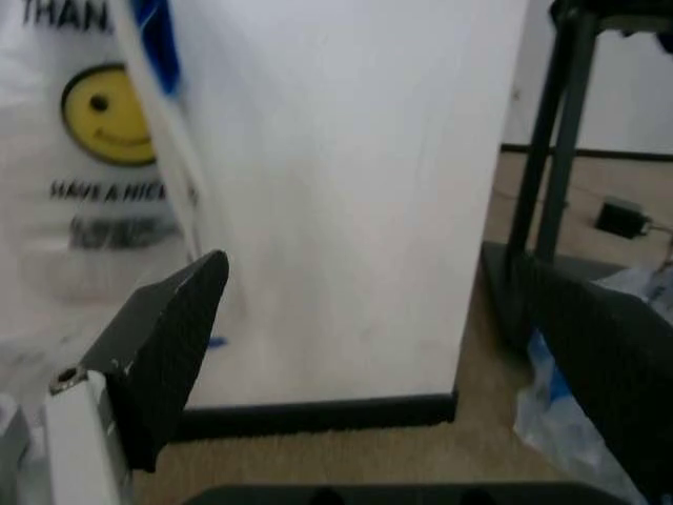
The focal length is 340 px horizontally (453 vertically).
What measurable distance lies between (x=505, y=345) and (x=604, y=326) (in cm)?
85.5

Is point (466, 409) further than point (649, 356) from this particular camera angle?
Yes

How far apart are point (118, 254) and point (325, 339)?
318mm

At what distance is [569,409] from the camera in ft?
1.92

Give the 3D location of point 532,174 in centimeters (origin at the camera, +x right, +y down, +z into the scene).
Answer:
(56.8, -16.6, 96.2)

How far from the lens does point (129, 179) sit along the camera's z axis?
428 mm

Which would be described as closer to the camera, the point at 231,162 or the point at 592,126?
the point at 231,162

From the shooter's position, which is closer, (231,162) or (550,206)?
(231,162)

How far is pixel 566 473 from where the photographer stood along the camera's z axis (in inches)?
23.09

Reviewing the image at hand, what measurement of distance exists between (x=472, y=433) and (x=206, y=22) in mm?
670

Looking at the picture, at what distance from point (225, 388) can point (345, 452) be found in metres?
0.23

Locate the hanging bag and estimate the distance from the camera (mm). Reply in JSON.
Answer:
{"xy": [95, 137], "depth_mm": 405}

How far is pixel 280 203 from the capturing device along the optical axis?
49.0 cm

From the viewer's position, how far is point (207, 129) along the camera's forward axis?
446mm

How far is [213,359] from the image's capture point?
553mm

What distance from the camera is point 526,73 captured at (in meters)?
2.34

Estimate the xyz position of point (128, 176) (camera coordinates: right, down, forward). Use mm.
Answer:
(-255, -71, 426)

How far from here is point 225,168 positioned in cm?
46.4
